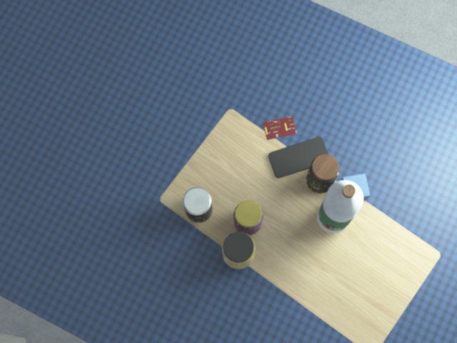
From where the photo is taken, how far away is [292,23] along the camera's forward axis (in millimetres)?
2220

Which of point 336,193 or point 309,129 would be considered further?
point 309,129

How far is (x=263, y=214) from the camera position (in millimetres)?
1983

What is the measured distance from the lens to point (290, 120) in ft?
7.029

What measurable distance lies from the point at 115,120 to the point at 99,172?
156 mm

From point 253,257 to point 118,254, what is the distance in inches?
14.36

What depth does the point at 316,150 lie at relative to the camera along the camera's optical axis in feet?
6.926

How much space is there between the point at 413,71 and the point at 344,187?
0.576 metres

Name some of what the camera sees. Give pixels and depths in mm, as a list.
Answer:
- bottle (340, 206): 1816 mm
- jar (322, 173): 1957 mm

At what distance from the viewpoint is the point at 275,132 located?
7.000 ft

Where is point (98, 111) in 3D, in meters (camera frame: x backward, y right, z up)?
(-2.158, -0.364, 0.170)

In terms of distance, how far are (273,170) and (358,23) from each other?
1.659 ft

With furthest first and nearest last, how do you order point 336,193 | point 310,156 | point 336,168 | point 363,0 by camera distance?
1. point 363,0
2. point 310,156
3. point 336,168
4. point 336,193

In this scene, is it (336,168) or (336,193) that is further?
(336,168)

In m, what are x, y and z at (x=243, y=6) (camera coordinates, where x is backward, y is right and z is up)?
(-2.236, 0.043, 0.479)

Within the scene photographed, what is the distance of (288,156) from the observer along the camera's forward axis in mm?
2108

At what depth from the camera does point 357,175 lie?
2.037 metres

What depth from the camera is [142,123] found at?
2147mm
